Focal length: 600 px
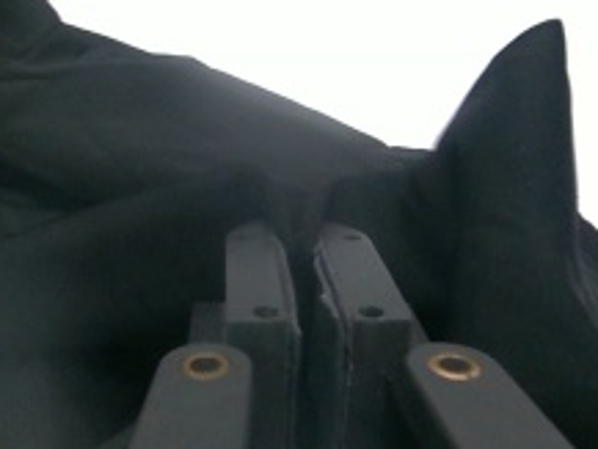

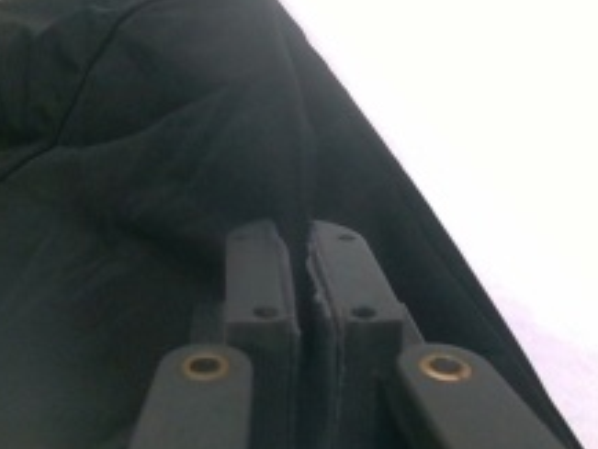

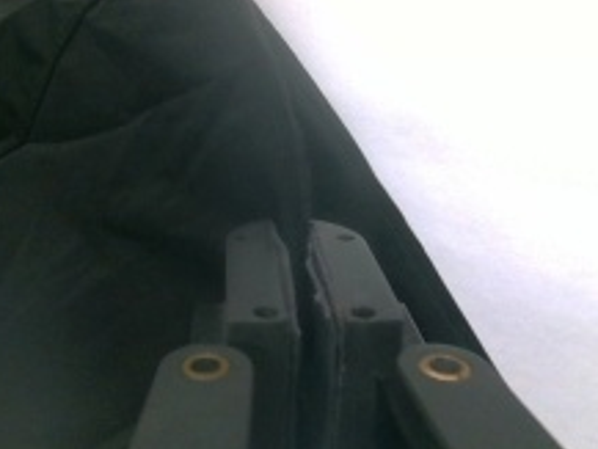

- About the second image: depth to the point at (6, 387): 133 mm
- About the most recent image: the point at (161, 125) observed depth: 169 mm
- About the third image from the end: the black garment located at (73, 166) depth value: 139 mm
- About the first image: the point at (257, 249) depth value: 98 mm
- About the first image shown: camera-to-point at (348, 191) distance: 137 mm
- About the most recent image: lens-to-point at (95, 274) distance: 155 mm
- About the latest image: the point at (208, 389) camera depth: 67 mm
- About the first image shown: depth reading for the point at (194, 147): 146 mm
